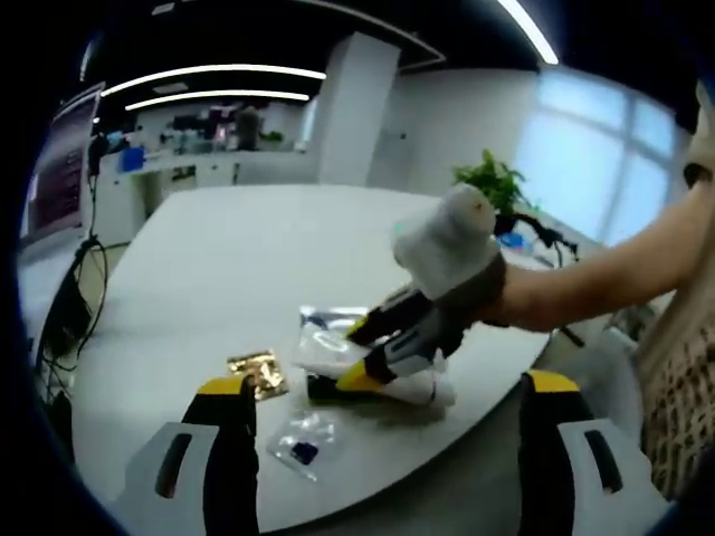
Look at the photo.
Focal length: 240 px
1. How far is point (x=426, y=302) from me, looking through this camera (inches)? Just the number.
8.7
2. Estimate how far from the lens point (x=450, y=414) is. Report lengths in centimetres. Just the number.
23.9
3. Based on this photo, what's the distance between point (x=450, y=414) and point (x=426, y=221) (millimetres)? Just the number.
227
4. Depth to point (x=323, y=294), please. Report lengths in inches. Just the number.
15.3
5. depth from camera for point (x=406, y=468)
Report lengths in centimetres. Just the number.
17.4
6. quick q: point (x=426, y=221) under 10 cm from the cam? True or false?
false
